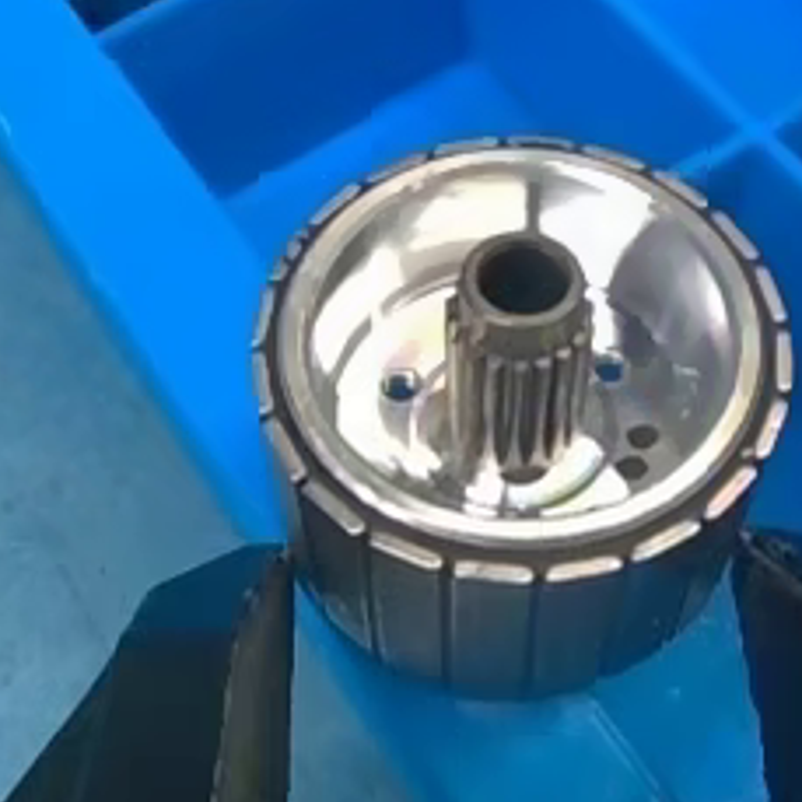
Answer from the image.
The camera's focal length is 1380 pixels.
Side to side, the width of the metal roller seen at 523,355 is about 3.8 cm.
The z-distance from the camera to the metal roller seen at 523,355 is 9.5 cm.
